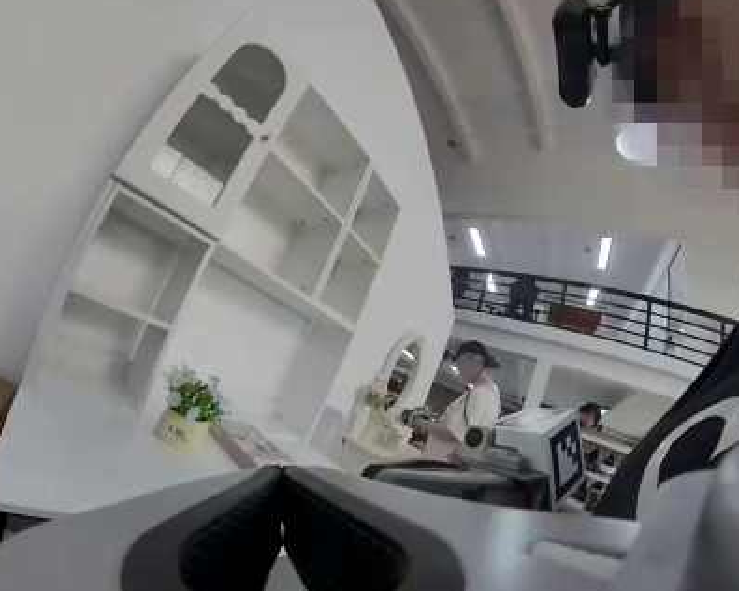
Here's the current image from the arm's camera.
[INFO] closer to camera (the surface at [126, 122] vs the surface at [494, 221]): The surface at [126, 122]
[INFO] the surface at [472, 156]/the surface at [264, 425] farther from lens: The surface at [472, 156]
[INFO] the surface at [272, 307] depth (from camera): 1144 mm
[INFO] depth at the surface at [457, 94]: 5421 mm
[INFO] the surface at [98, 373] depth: 577 mm
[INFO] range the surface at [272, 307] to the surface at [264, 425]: 512 mm
